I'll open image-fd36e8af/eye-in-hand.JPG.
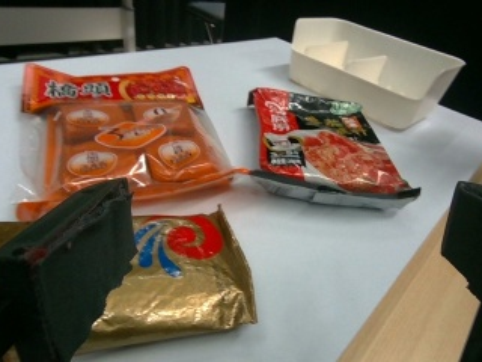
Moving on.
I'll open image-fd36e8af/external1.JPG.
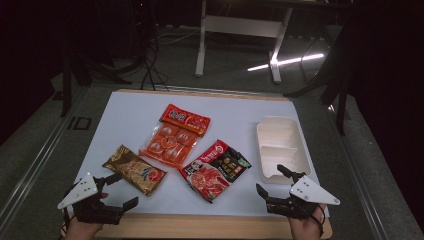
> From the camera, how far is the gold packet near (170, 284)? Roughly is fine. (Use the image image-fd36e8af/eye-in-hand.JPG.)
~177 mm
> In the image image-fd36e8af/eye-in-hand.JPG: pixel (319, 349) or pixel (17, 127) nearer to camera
pixel (319, 349)
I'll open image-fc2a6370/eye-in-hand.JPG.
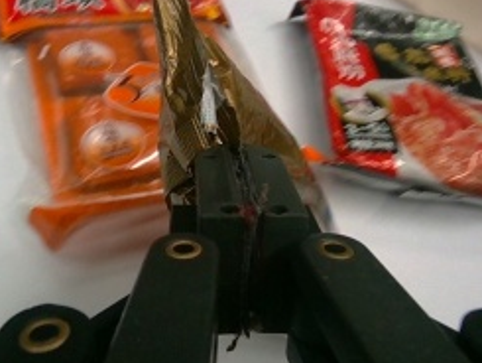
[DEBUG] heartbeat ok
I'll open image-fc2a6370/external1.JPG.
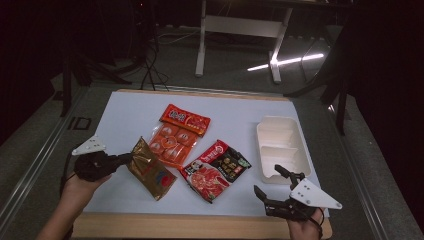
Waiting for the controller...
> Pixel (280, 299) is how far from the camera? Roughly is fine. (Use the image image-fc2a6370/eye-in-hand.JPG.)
~83 mm
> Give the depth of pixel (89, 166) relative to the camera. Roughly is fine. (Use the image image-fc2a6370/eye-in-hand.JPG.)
~219 mm
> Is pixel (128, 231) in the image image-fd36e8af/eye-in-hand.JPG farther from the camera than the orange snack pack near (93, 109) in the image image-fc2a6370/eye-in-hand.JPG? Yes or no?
no
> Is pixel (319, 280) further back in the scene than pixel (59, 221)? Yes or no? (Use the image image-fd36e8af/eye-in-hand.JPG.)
yes
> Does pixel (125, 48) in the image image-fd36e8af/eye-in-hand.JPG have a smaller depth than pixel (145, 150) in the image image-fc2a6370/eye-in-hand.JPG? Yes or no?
no
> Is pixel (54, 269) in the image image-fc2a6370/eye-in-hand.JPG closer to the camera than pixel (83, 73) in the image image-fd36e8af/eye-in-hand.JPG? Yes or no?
yes
